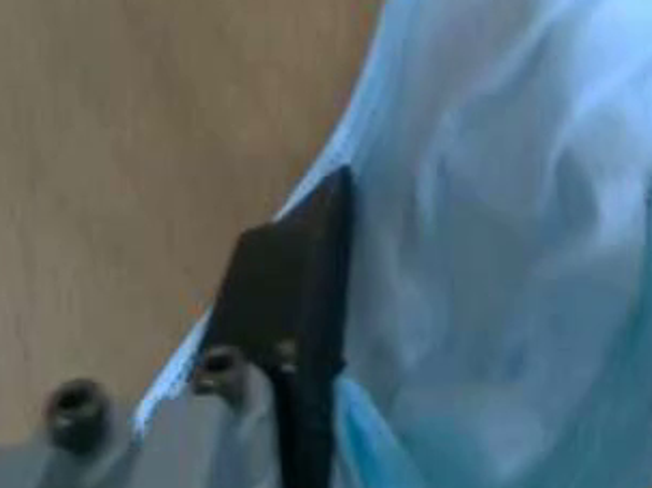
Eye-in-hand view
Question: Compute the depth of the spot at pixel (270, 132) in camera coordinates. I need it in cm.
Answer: 14.6 cm

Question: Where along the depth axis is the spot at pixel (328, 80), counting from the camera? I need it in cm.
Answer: 14.5 cm

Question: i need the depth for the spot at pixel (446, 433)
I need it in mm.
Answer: 136 mm

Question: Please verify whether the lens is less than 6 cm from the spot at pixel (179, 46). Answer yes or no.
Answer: No

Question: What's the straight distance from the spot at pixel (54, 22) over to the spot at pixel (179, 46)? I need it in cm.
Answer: 3.0 cm

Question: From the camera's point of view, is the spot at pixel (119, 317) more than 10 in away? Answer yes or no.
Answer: No

